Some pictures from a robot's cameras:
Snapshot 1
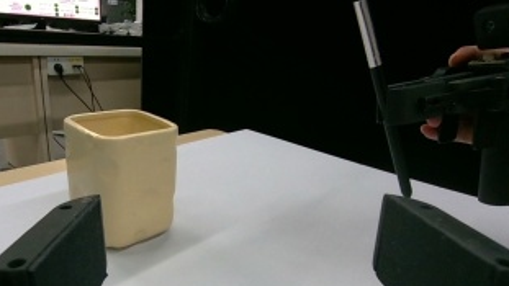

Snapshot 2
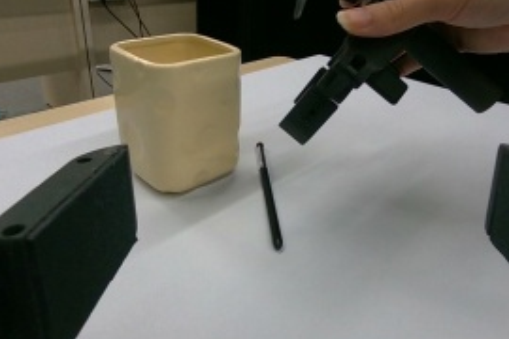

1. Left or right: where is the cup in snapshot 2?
Left.
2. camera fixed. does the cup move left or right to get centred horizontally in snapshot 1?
Right.
